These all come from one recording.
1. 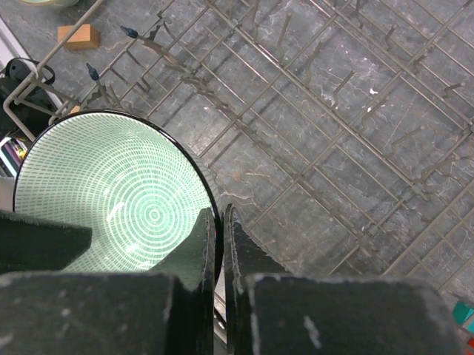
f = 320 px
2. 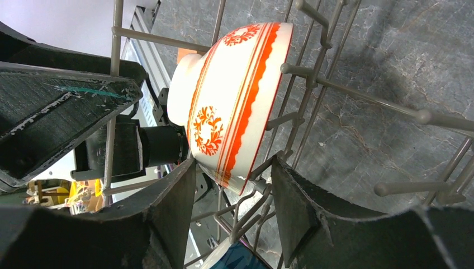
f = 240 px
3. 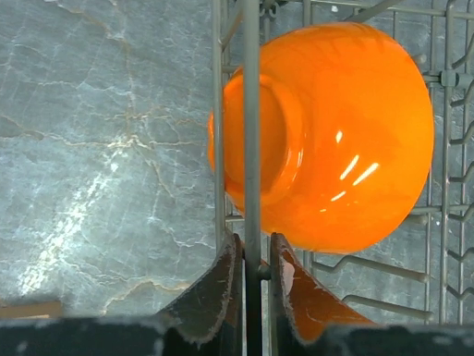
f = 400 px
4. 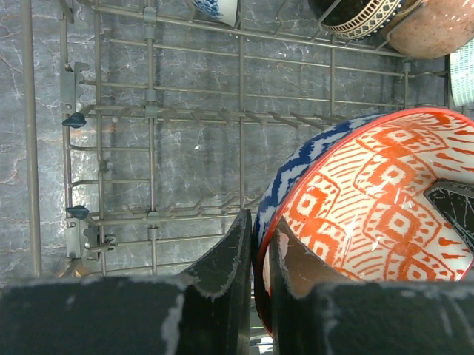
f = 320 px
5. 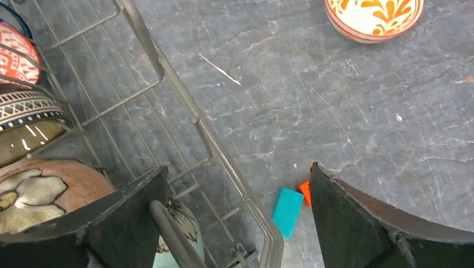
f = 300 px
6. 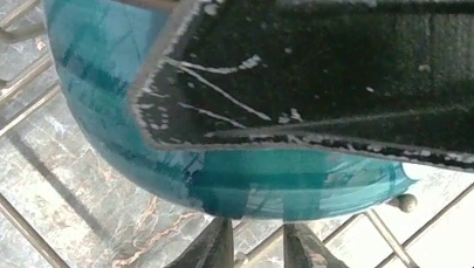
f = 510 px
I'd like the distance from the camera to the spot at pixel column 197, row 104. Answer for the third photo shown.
~274mm.
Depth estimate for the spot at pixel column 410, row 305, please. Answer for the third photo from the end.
~32mm.
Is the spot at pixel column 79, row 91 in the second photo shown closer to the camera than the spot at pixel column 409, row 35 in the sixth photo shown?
No.
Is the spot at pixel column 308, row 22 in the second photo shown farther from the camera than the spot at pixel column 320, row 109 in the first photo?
No.
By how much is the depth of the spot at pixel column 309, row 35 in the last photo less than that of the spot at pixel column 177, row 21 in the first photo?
394mm.
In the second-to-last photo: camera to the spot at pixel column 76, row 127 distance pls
~370mm.
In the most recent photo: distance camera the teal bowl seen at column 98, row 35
~98mm.
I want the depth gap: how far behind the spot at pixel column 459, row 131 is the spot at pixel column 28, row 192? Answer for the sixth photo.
~159mm.
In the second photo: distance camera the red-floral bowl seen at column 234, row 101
~113mm.
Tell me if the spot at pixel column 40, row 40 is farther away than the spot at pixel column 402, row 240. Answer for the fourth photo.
Yes.
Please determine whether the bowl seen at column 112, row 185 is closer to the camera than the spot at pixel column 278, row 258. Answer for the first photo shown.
Yes.
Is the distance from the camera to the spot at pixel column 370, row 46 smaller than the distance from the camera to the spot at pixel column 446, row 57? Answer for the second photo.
No.
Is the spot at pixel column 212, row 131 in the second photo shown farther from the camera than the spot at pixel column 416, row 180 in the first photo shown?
No.
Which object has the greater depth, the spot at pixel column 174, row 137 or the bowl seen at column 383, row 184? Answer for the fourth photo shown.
The spot at pixel column 174, row 137.
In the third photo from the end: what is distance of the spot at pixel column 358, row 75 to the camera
~406mm.
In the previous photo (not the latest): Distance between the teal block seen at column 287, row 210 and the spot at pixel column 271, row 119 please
~110mm.
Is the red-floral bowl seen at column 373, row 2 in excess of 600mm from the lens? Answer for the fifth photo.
No.
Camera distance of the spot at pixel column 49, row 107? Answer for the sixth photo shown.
~226mm.
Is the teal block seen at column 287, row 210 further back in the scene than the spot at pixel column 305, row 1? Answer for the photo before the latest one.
No.
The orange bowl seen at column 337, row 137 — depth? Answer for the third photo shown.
~156mm.
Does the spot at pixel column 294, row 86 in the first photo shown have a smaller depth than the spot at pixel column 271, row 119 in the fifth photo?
No.
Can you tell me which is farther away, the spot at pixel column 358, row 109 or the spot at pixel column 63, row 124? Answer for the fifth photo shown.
The spot at pixel column 358, row 109.
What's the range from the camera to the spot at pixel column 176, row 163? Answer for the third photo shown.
~272mm.
